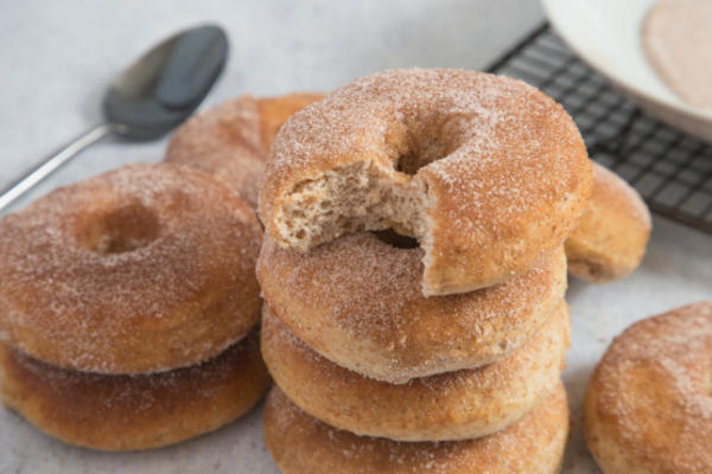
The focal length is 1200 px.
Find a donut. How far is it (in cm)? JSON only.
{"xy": [432, 173], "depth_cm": 27.6}
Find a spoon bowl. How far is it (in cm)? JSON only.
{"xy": [166, 83], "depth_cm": 47.8}
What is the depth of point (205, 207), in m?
0.35
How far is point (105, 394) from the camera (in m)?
0.34
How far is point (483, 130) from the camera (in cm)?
28.8
